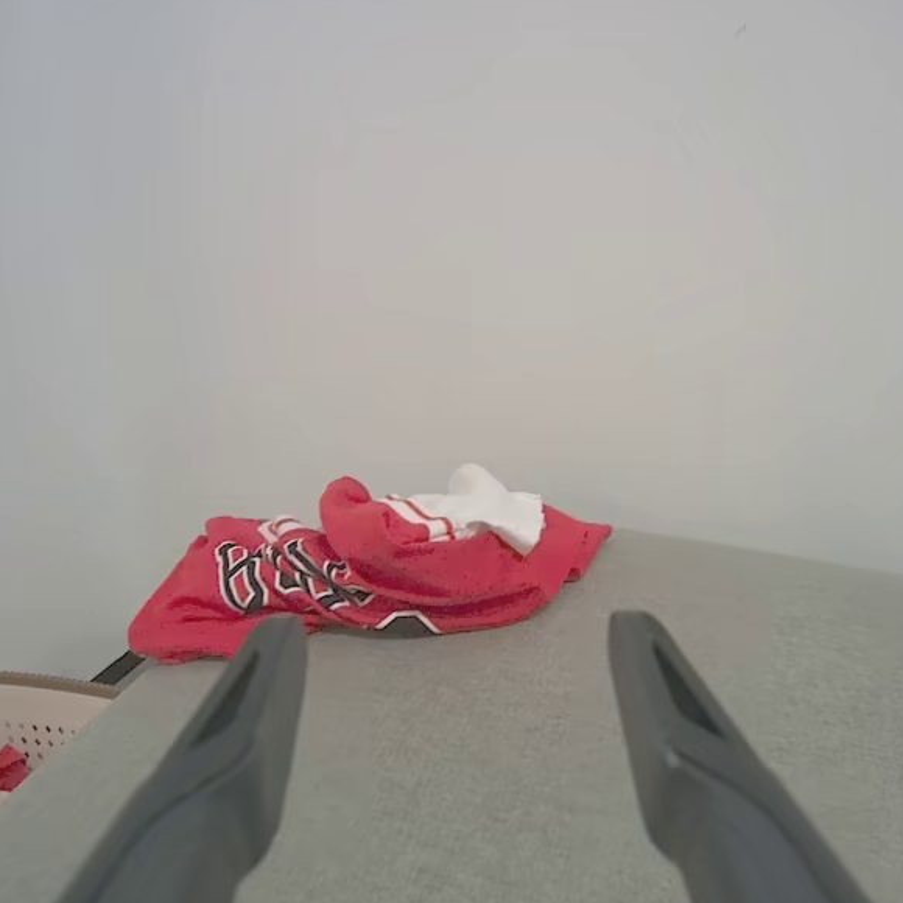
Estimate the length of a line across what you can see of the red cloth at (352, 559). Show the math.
True size ≈ 27.3 cm
Endpoints: (163, 581), (610, 531)
Size in the image = √((610 − 163)² + (581 − 531)²) = 450 px
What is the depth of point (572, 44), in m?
0.56
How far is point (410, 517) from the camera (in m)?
0.41
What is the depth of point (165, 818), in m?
0.07
